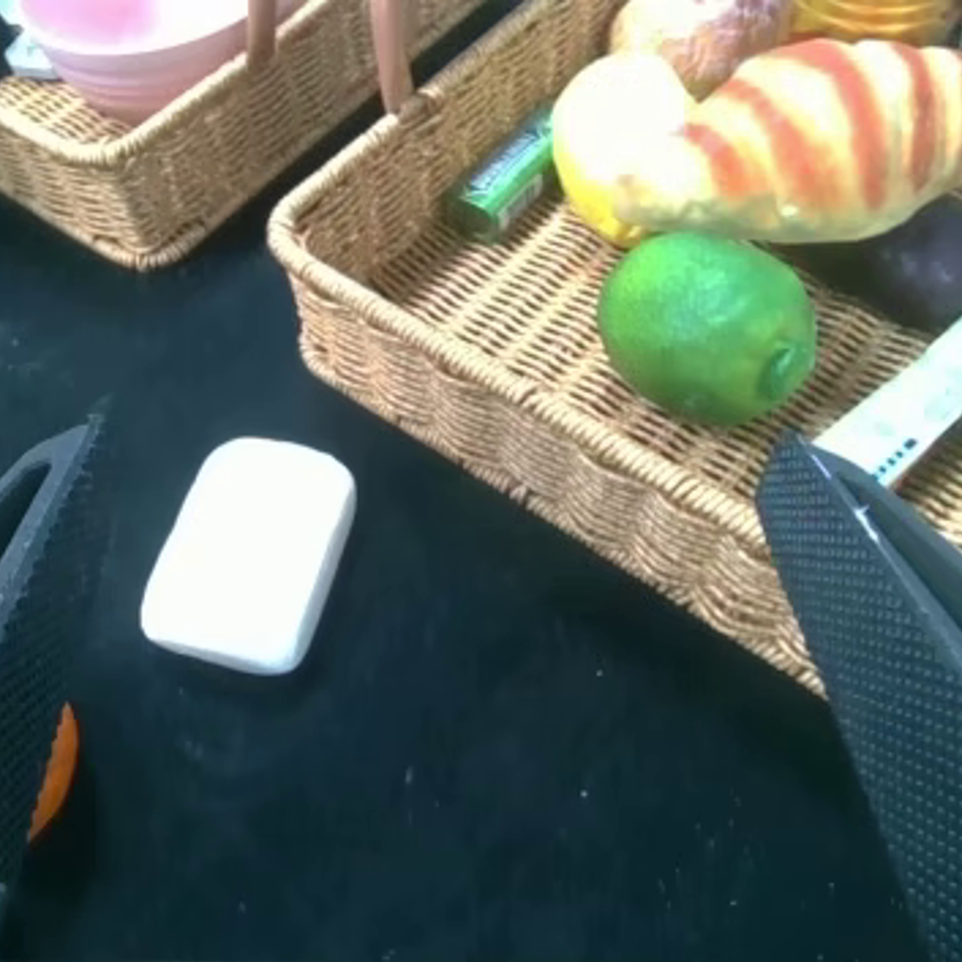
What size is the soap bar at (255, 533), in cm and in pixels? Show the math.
True span ≈ 8.5 cm
Endpoints: (213, 659), (285, 445)
Span in pixels = sqrt((285 - 213)^2 + (659 - 445)^2) = 226 px
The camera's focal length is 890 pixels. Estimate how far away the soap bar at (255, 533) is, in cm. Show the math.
Distance = focal length * true span / span in pixels = 890 * 8.5 / 226 = 33.5 cm
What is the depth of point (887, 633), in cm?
9.3
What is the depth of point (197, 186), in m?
0.42
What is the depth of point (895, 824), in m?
0.09
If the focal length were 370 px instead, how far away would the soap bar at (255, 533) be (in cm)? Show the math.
Distance = focal length * true span / span in pixels = 370 * 8.5 / 226 = 13.9 cm
